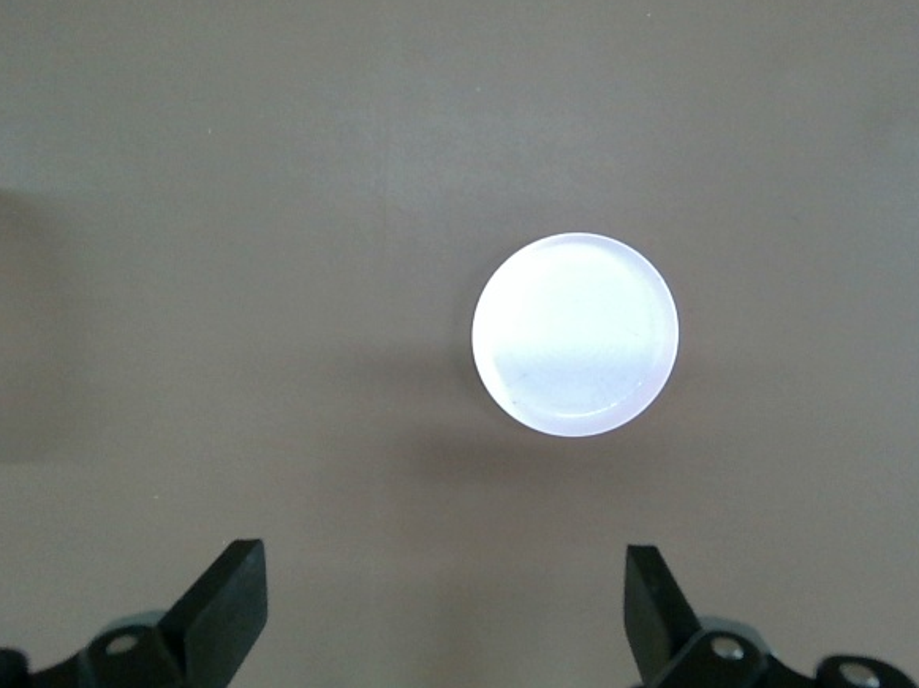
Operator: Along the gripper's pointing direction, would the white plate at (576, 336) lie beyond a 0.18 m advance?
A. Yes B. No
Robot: A
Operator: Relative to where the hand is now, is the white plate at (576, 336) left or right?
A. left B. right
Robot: B
